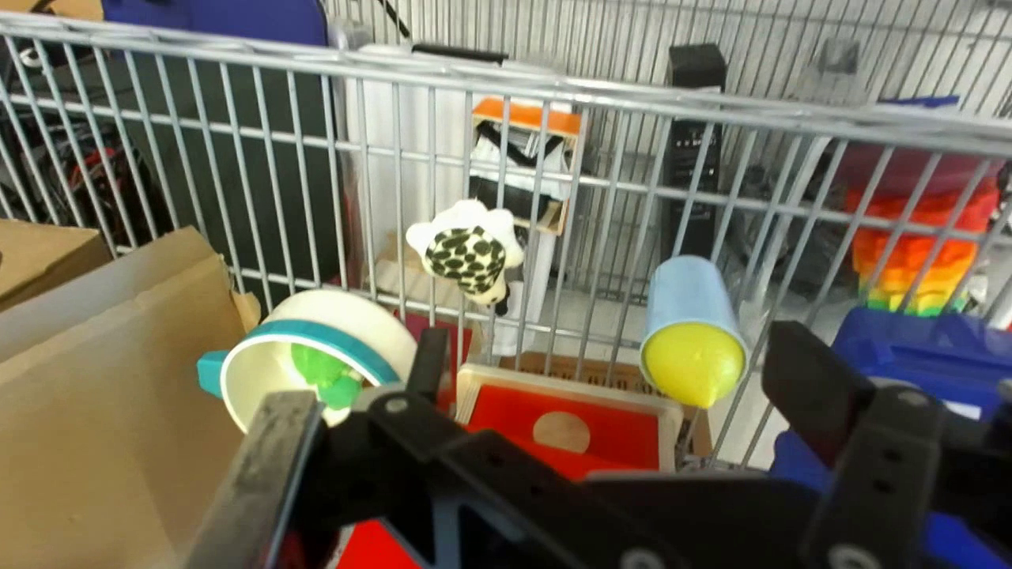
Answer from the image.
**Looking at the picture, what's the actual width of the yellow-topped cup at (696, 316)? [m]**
My estimate is 0.043 m.

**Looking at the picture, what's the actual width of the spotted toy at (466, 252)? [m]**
My estimate is 0.055 m.

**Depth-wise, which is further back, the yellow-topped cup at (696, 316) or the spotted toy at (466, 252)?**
It would be the spotted toy.

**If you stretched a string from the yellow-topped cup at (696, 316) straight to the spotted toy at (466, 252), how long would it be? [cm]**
Looks like 11.8 cm.

